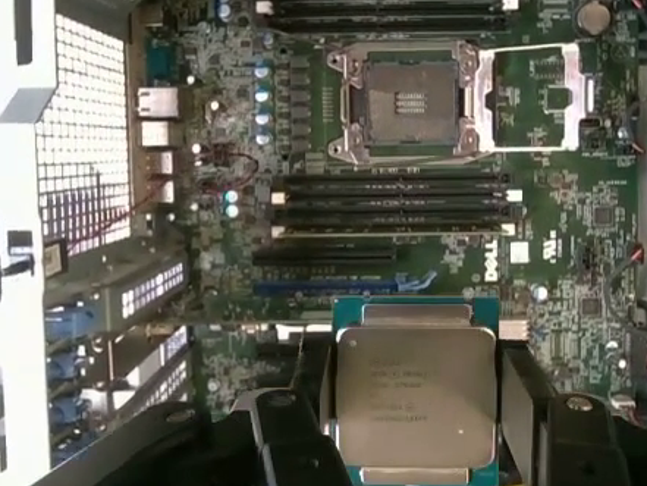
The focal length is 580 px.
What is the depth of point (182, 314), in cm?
32.9
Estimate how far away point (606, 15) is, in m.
0.353
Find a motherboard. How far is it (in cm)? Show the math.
Location: (404, 121)
Endpoints: (177, 188), (635, 169)
Size in pixels = sqrt((635 - 177)^2 + (188 - 169)^2) = 458 px
Physical size ≈ 28.8 cm
Depth = focal length * physical size / size in pixels = 580 * 28.8 / 458 = 36.5 cm
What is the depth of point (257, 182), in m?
0.365
